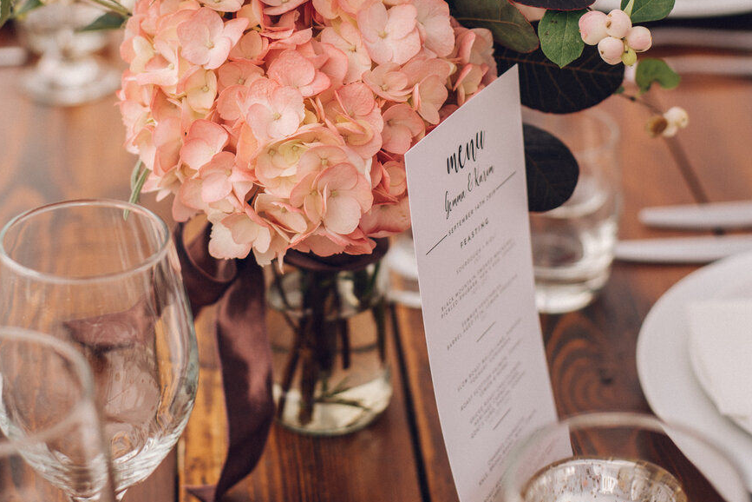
Question: Estimate depth: the menu card seen at [480, 290]. (in m)
Answer: about 0.810 m

